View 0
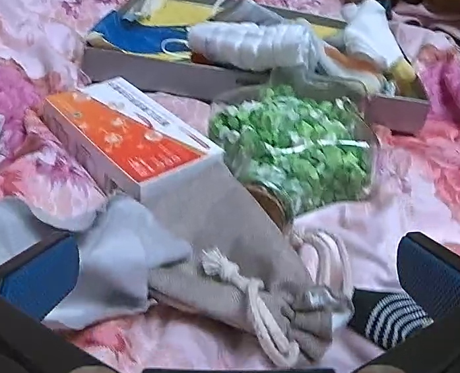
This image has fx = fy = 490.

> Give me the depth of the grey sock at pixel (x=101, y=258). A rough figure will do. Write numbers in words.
Nine inches.
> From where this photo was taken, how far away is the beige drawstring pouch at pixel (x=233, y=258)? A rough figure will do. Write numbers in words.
Eleven inches.
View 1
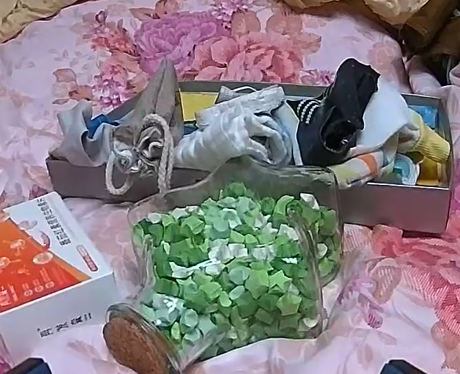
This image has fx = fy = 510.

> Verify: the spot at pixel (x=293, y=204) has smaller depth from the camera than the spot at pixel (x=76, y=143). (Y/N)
Y.
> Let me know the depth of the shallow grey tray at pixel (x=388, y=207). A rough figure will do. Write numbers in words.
Fourteen inches.
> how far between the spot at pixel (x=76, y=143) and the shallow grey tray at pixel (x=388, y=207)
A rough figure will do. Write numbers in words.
Ten inches.
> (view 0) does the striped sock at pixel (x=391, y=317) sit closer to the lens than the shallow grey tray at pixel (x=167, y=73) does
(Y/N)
Y.
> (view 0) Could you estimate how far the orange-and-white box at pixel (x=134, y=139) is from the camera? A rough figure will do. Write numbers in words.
Fourteen inches.
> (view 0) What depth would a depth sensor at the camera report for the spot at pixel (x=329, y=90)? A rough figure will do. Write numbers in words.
Seventeen inches.
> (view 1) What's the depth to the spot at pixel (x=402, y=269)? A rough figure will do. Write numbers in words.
Twelve inches.
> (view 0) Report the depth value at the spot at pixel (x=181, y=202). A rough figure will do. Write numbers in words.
Twelve inches.
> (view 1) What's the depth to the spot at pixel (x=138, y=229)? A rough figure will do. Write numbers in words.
Thirteen inches.
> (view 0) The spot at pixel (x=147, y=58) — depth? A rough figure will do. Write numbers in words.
Nineteen inches.
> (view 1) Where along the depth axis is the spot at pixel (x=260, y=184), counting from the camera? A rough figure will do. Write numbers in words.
Fourteen inches.
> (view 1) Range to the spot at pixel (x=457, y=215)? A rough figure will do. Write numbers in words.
Fifteen inches.
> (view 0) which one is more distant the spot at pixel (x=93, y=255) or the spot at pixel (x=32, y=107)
The spot at pixel (x=32, y=107).
